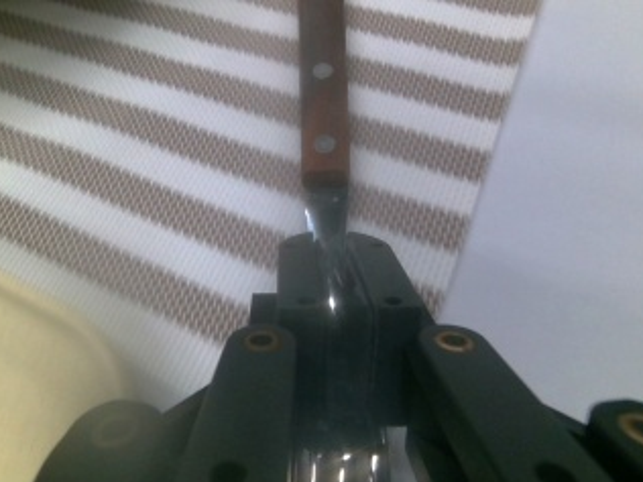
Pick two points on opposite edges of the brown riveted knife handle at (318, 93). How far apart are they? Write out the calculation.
Physical size ≈ 1.3 cm
Edges: (302, 94), (346, 93)
Size in pixels = √((346 − 302)² + (94 − 93)²) = 44 px
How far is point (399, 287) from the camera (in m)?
0.074
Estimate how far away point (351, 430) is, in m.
0.079
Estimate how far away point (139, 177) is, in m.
0.133
